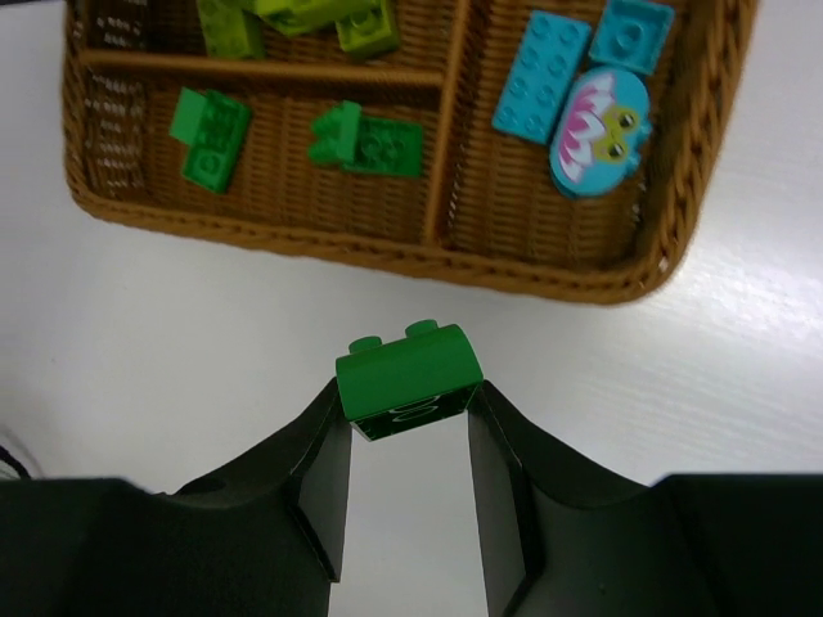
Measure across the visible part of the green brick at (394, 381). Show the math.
Physical size ≈ 3.2 cm
Edge pixels: (341, 397), (475, 357)
Size in the image = √((475 − 341)² + (397 − 357)²) = 140 px
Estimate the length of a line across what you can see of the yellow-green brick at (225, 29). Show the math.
Physical size ≈ 3.9 cm
Edge pixels: (202, 29), (261, 29)
Size in the image = 261 − 202 = 59 px
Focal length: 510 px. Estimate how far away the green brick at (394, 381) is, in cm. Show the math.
Distance = focal length × physical size ÷ size in the image = 510 × 3.2 ÷ 140 = 11.7 cm
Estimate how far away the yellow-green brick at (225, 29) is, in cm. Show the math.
Distance = focal length × physical size ÷ size in the image = 510 × 3.9 ÷ 59 = 33.7 cm
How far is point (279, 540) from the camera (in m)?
0.063
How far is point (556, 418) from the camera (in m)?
0.321
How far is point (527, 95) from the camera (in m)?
0.276
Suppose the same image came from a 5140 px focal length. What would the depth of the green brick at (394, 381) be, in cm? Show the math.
Distance = focal length × physical size ÷ size in the image = 5140 × 3.2 ÷ 140 = 117.5 cm
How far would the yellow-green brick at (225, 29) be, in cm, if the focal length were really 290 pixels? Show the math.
Distance = focal length × physical size ÷ size in the image = 290 × 3.9 ÷ 59 = 19.2 cm
